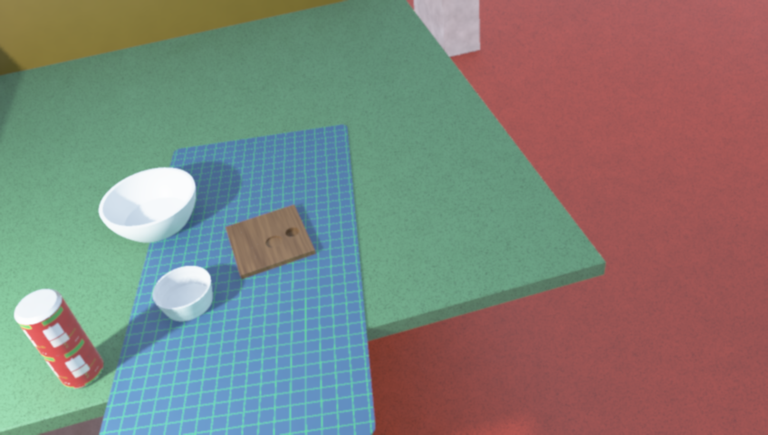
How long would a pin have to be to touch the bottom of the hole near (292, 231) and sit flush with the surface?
Around 0.7 centimetres.
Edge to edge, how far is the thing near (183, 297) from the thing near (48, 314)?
Around 9.1 centimetres.
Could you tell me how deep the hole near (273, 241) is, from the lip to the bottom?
Around 0.3 centimetres.
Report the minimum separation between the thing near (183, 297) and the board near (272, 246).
Around 4.2 centimetres.
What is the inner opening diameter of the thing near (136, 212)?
Around 14.0 centimetres.
